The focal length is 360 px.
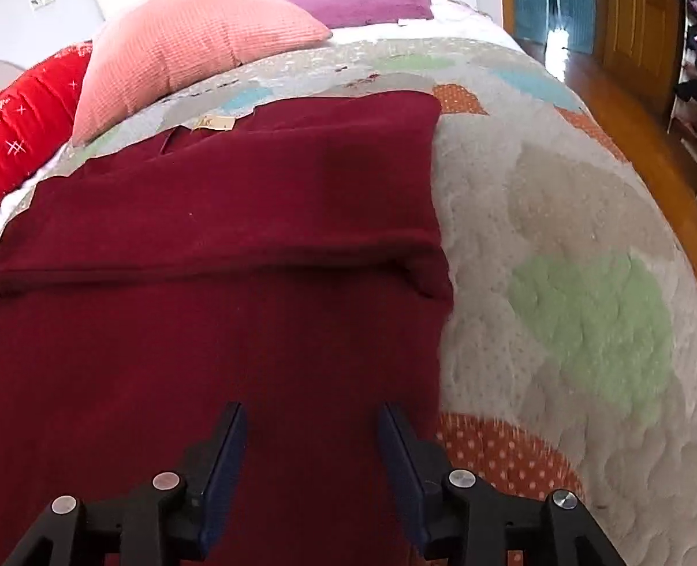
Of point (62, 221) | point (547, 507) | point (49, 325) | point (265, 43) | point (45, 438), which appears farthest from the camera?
point (265, 43)

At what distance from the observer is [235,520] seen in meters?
0.098

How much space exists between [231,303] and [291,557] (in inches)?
4.40

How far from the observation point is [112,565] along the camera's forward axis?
3.18 inches

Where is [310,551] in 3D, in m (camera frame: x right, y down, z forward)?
(-0.010, 0.086, 0.090)

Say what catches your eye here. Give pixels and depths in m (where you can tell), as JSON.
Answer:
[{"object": "quilted bedspread", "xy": [593, 236], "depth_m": 0.161}, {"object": "dark red garment", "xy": [200, 271], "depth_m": 0.169}, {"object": "purple cloth", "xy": [362, 3]}, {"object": "pink pillow", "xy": [194, 52], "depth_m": 0.398}]

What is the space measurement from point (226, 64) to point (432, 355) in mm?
516

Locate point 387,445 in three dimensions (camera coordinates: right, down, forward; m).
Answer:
(0.013, 0.048, 0.098)

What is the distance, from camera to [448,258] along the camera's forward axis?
0.165 metres

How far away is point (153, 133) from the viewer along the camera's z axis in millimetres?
355

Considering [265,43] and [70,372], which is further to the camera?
[265,43]

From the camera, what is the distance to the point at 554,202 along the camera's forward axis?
0.179 metres

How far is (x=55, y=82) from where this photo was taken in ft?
1.421

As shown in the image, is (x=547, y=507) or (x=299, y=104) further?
(x=299, y=104)

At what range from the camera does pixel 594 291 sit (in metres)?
0.141

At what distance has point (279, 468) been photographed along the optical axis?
10.9 cm

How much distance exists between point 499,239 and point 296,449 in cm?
13.4

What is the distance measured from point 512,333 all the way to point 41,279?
0.977 feet
